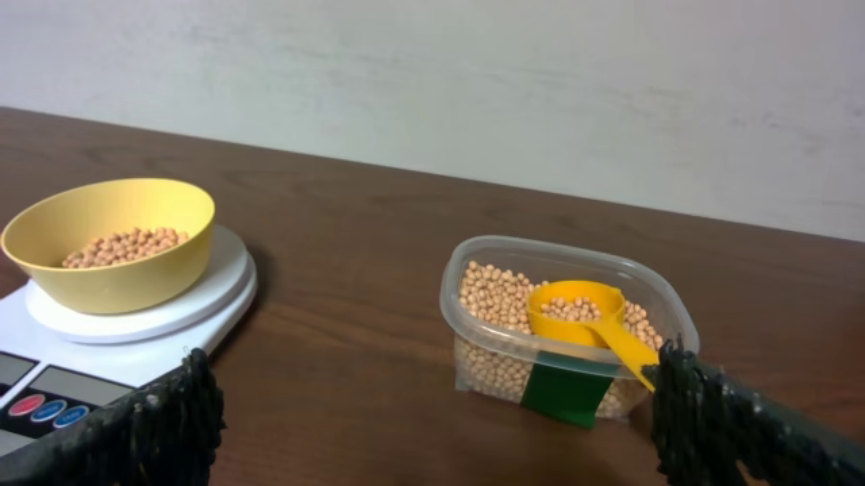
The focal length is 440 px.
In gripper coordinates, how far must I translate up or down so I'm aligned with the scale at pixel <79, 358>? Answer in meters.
down by 0.108
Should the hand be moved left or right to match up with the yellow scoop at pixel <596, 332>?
right
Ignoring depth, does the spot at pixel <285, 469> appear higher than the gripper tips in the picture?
no
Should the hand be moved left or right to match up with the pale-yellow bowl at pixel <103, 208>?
left
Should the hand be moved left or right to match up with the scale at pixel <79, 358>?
left
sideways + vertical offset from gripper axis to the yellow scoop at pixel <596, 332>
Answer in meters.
right by 0.102 and down by 0.092
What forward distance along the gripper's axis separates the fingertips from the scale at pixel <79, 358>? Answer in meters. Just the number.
0.142
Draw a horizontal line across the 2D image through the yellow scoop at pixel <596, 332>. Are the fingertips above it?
no
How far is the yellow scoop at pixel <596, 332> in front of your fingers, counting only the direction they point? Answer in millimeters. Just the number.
150
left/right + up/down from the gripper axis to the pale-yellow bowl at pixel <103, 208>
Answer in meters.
left by 0.242 and down by 0.041
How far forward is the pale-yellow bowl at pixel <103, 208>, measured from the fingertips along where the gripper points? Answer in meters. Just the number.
0.229
